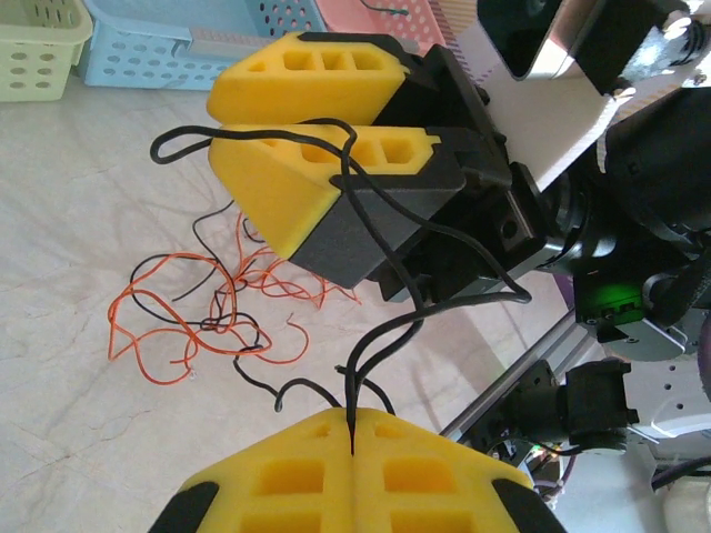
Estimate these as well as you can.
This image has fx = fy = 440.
Query: Quick one: depth of the point at x=134, y=458?
A: 11.1 inches
B: 72.5 inches
C: 20.8 inches
D: 38.8 inches
Result: A
Query: Estimate how far from the lens the point at x=146, y=263 is.
A: 12.8 inches
B: 25.4 inches
Result: A
Query: What's the range from the camera to the point at x=20, y=220?
A: 16.6 inches
B: 24.6 inches
C: 11.2 inches
Result: C
Query: How far back from the lens is the point at x=434, y=49?
A: 2.9 inches
B: 6.3 inches
C: 1.3 inches
D: 13.7 inches
Result: B
Query: Depth estimate for the point at x=342, y=227, please.
A: 4.9 inches
B: 2.4 inches
Result: A
